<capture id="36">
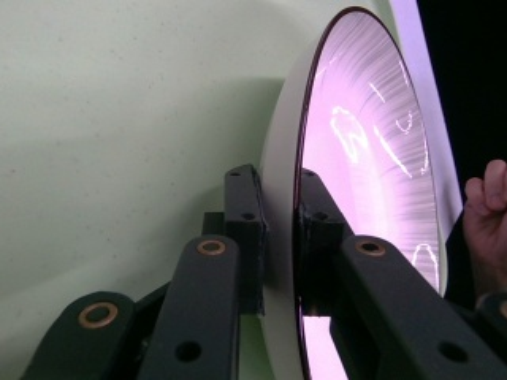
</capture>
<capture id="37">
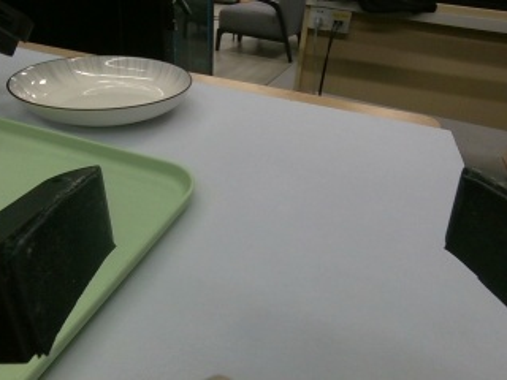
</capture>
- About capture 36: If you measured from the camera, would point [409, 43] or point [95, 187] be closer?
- point [95, 187]
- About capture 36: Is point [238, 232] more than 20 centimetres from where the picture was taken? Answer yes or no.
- no
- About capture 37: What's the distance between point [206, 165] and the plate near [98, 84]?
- 23.0 centimetres
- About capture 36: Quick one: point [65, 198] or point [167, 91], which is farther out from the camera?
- point [167, 91]
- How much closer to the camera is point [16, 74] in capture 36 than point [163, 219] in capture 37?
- 12.3 centimetres
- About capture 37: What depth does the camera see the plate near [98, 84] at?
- 43.4 centimetres
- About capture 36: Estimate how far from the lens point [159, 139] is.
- 12.8 centimetres
